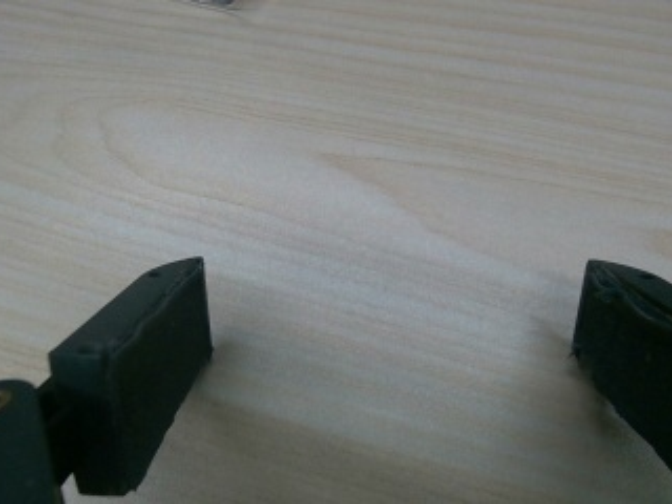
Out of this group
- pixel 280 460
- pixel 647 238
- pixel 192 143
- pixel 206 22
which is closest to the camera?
pixel 280 460

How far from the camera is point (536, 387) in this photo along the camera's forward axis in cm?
9.8

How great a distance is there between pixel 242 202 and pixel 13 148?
73mm

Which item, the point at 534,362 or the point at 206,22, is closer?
the point at 534,362

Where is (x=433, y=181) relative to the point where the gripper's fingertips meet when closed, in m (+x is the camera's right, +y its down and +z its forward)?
(0.015, -0.026, 0.013)

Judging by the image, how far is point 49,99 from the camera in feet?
0.476

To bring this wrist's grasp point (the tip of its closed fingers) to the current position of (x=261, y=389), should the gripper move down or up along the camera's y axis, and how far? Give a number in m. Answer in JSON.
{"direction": "down", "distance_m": 0.024}

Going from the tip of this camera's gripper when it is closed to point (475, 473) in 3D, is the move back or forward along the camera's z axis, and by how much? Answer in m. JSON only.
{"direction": "back", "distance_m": 0.021}

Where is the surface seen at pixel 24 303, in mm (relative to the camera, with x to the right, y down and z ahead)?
(-75, 12, 112)

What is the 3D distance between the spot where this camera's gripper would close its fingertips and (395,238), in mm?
12

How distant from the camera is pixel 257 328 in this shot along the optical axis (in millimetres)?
107

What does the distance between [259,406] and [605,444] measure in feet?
0.239

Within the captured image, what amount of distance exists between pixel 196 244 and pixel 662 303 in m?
0.100

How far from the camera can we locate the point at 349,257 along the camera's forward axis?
0.377 ft

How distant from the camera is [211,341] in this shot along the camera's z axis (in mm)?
103

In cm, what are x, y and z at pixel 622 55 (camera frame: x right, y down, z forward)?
(9.5, -6.5, 14.6)

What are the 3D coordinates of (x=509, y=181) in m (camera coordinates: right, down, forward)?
(0.048, -0.019, 0.124)

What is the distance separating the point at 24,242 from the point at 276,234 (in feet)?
0.215

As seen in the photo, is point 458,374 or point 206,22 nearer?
point 458,374

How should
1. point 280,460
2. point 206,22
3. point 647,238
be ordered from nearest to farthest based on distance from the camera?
point 280,460
point 647,238
point 206,22

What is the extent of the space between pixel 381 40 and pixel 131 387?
0.135 metres

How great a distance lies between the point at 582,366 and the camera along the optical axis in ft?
0.327

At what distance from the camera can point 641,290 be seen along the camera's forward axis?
0.073 metres

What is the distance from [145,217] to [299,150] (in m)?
0.046

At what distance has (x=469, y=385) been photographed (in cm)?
9.9

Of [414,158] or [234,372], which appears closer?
[234,372]

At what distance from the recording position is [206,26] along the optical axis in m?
0.160
